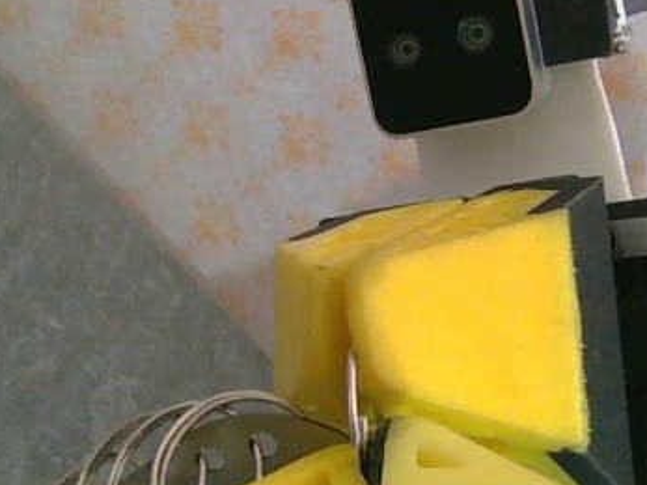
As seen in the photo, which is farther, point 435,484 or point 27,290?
point 27,290

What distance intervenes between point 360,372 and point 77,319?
499mm

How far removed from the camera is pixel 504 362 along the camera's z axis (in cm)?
9.7

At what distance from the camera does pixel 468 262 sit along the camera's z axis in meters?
0.098

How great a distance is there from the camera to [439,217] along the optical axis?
0.127 metres

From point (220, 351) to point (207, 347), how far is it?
1.4cm

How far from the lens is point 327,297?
95 millimetres

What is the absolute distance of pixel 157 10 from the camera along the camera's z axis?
2.176ft

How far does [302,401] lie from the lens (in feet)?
0.340

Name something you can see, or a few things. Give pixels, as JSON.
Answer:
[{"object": "keyring", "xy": [357, 396]}]

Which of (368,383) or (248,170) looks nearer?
(368,383)

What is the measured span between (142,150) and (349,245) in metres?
0.635

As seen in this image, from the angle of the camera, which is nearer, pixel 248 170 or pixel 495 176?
pixel 495 176

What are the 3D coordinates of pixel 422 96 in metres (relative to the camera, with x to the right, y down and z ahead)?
(0.024, -0.036, 0.177)

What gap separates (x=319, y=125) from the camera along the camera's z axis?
663 mm

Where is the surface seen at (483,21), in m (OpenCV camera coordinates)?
(0.038, -0.052, 0.167)

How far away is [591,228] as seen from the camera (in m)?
0.116

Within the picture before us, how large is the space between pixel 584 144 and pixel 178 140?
22.50 inches
